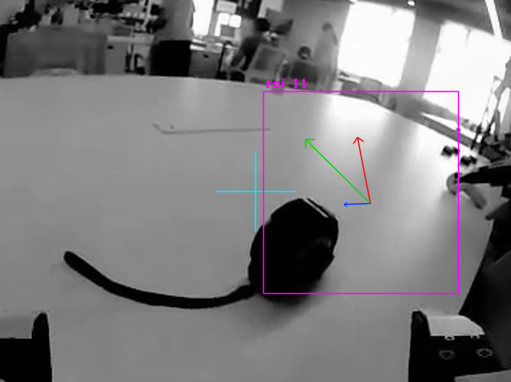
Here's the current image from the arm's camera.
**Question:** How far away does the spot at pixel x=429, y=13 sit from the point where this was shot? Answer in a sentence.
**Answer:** The picture puts the spot at pixel x=429, y=13 at a depth of 3.94 m.

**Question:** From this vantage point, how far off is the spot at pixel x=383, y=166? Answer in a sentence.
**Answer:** The spot at pixel x=383, y=166 lies at roughly 0.73 m from the camera.

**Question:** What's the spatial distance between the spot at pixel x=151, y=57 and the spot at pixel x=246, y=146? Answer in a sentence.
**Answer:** In the real scene, the spot at pixel x=151, y=57 and the spot at pixel x=246, y=146 are separated by 2.87 m, point to point.

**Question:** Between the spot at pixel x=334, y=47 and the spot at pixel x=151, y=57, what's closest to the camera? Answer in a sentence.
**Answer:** Out of the spot at pixel x=334, y=47 and the spot at pixel x=151, y=57, closest to the camera is the spot at pixel x=151, y=57.

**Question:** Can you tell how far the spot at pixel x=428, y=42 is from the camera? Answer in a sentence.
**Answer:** The spot at pixel x=428, y=42 is at a depth of 4.10 m.

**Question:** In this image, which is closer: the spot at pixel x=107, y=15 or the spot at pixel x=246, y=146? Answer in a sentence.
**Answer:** Comparing the spot at pixel x=107, y=15 with the spot at pixel x=246, y=146, the nearer to the camera is the spot at pixel x=246, y=146.

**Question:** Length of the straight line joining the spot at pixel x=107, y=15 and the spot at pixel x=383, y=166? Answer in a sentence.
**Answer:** The distance from the spot at pixel x=107, y=15 to the spot at pixel x=383, y=166 is 5.76 m.

